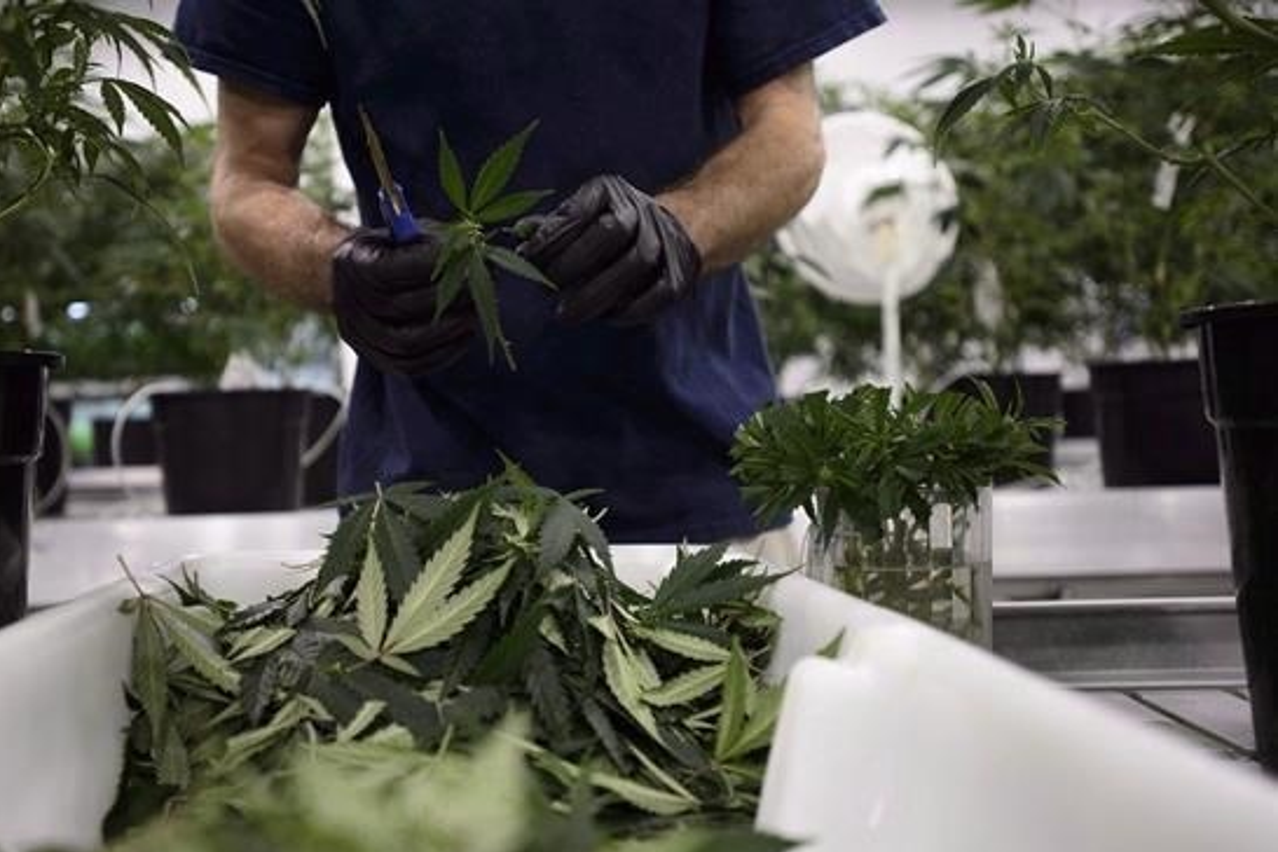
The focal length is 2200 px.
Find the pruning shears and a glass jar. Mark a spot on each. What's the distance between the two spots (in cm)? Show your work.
Pruning shears: pixel (389, 188), depth: about 137.5 cm
Glass jar: pixel (916, 565), depth: about 132.7 cm
Difference across the image: about 39.6 cm
Depth difference = 137.5 - 132.7 = 4.8 cm
Total distance = sqrt(difference across the image^2 + depth difference^2) = sqrt(39.6^2 + 4.8^2) = 39.9 cm
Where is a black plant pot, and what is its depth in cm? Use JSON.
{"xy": [230, 450], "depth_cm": 381.6}
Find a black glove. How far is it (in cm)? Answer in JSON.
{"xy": [614, 253], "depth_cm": 160.6}
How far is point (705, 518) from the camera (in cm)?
193.9
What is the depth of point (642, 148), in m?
1.925
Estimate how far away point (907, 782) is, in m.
0.936
